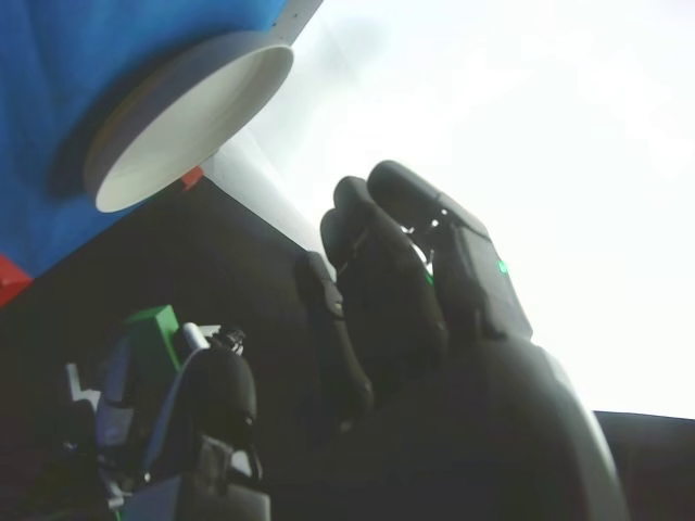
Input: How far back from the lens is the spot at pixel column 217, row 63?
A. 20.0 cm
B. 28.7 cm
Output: A
